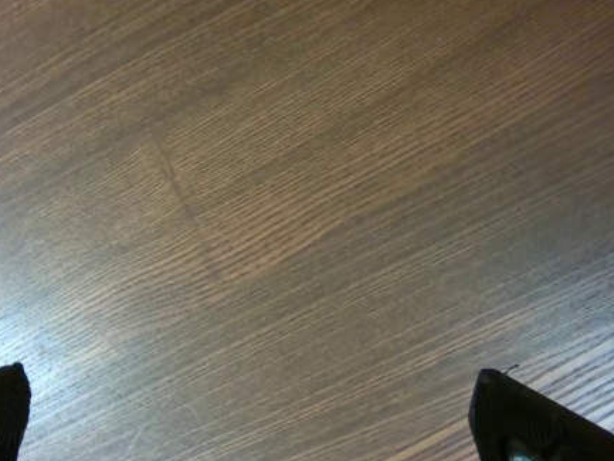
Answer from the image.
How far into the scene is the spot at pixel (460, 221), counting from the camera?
The spot at pixel (460, 221) sits 0.259 metres from the camera.
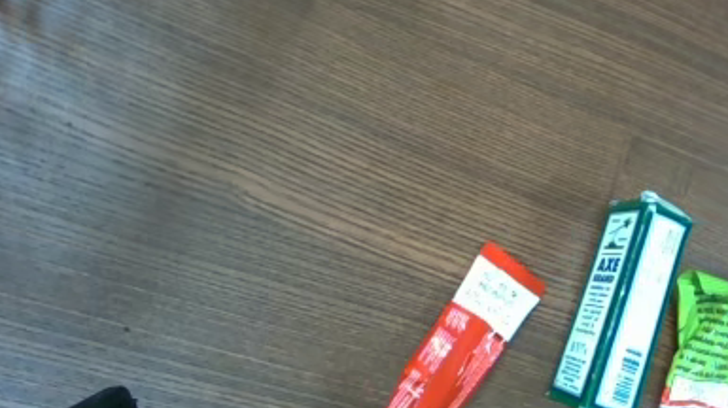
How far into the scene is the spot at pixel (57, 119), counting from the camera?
The spot at pixel (57, 119) sits 0.256 metres from the camera.
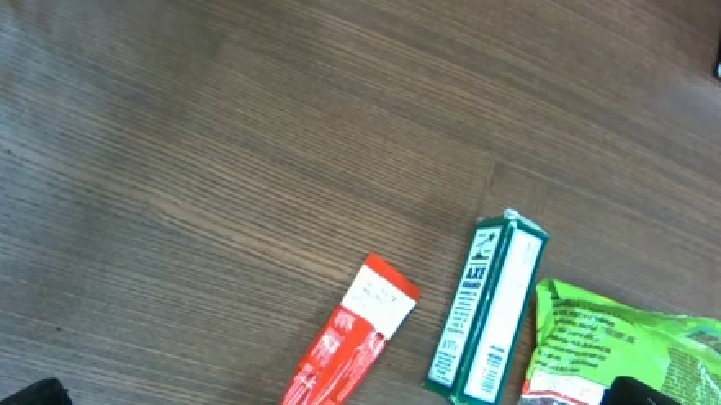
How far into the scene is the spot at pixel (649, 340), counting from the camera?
The spot at pixel (649, 340) sits 0.279 metres from the camera.
